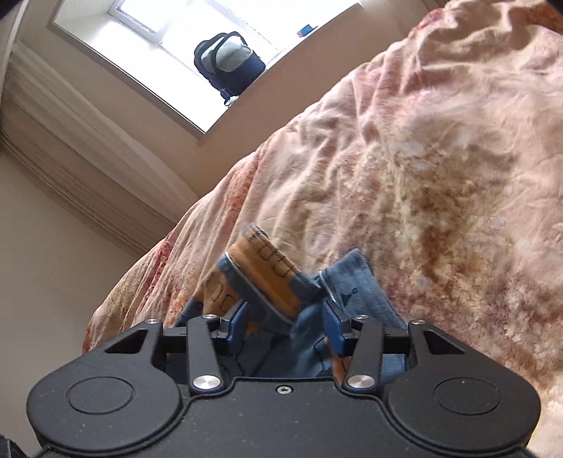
What depth does the camera see the rumpled waistband at x=267, y=278 at? Use cm. A rough figure will do. Use a full sentence.

The depth of the rumpled waistband at x=267, y=278 is 18 cm.

Range to pixel x=378, y=196? Use cm. A rough figure will do. Use a full sentence.

The image puts pixel x=378, y=196 at a depth of 17 cm.

How distant is pixel x=318, y=228 from pixel x=455, y=286? Use cm. A rough figure will do. Use a full sentence.

Measured point to point, pixel x=455, y=286 and pixel x=318, y=228 are 12 cm apart.

What is the direct line distance between pixel x=221, y=31 and the rumpled waistband at x=267, y=278? Use cm. A rough figure will do. Use a full sentence.

From pixel x=221, y=31 to the rumpled waistband at x=267, y=278 it is 224 cm.

Pixel x=318, y=228 or pixel x=154, y=212: which one is farther away from the camera? Use a full sentence.

When pixel x=318, y=228 and pixel x=154, y=212 are compared by camera distance, the farther is pixel x=154, y=212.

What is the direct line distance between pixel x=378, y=196 and pixel x=241, y=246? Use cm. A rough figure will do. Use a full sentence.

The real-world distance between pixel x=378, y=196 and pixel x=241, y=246 is approximately 10 cm.

